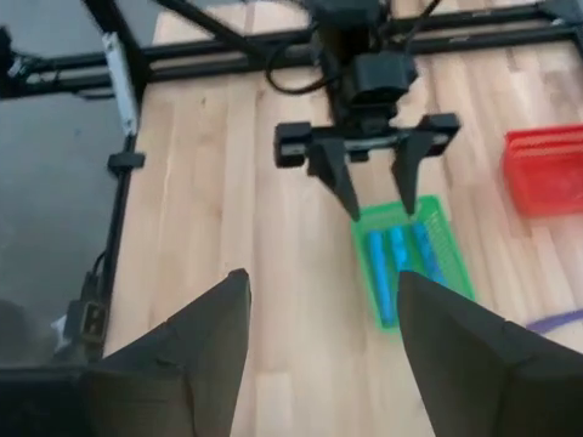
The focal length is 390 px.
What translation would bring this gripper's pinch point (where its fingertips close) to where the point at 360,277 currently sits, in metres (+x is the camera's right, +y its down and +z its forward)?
(0.079, 0.057, 0.400)

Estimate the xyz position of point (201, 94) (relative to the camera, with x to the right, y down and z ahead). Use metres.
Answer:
(-0.156, -0.214, 0.675)

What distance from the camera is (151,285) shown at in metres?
0.531

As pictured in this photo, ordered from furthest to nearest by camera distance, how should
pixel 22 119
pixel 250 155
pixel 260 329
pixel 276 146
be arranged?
pixel 22 119 → pixel 250 155 → pixel 260 329 → pixel 276 146

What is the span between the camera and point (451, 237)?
462 mm

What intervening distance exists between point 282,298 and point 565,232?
0.378 metres

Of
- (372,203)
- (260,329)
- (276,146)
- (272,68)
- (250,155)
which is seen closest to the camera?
(276,146)

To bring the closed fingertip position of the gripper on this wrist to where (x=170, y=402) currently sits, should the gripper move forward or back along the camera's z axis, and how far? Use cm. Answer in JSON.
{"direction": "back", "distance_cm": 5.9}

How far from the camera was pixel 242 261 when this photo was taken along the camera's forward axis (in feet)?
1.754

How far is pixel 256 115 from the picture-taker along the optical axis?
2.105ft

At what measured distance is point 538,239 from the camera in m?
0.508

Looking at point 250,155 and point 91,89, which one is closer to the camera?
point 250,155

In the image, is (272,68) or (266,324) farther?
(272,68)

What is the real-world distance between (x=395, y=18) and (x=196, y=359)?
0.740 meters

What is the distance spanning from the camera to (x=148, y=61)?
0.700 metres

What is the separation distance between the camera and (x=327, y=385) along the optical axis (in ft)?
1.499

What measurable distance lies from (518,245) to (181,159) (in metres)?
0.497

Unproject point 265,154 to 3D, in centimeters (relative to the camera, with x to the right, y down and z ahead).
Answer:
(-4.0, -9.8, 60.7)

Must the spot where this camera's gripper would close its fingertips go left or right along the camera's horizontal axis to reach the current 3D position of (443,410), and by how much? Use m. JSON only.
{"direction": "right", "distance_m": 0.022}

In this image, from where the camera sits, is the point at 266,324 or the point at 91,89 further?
the point at 91,89

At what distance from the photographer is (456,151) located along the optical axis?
1.893ft

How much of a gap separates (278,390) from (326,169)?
0.268 meters

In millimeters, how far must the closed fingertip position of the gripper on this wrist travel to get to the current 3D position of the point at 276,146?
274

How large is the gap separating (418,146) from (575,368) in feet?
1.098

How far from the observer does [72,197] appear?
1672 millimetres

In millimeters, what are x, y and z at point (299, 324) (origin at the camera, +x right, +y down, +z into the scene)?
(10, 133, 490)

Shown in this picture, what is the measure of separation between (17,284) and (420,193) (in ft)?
5.293
